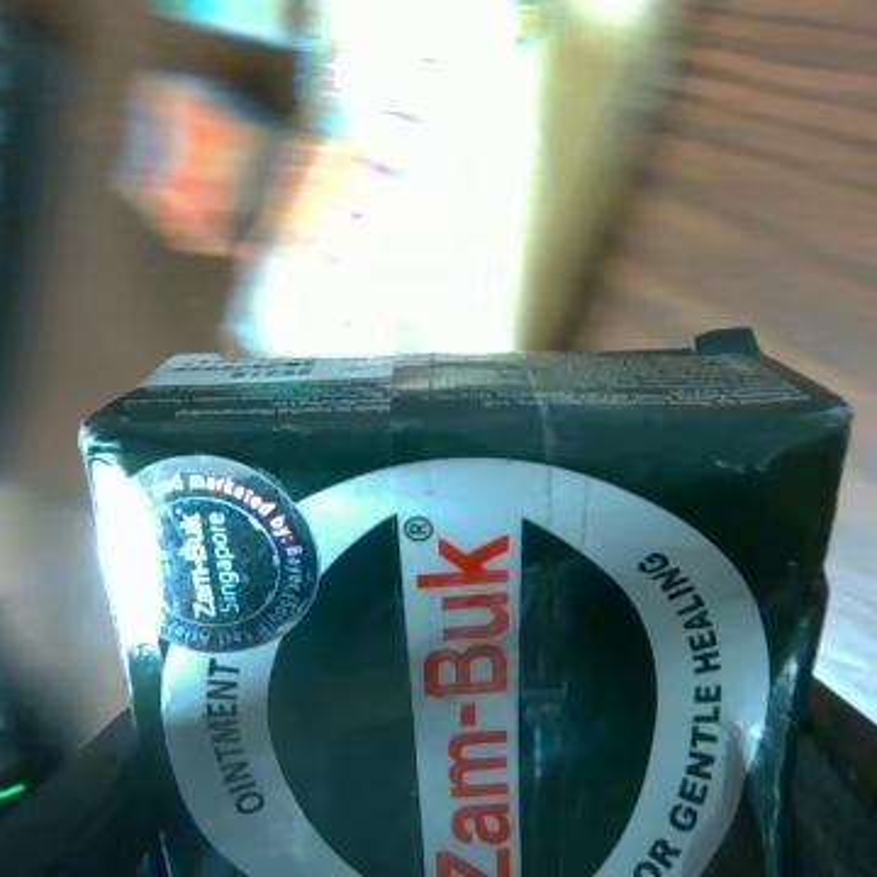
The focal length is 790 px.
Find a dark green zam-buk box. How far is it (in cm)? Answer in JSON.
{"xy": [466, 593], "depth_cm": 6.6}
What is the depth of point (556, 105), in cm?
17.7
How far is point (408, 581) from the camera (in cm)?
6.5
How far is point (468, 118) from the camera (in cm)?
19.7
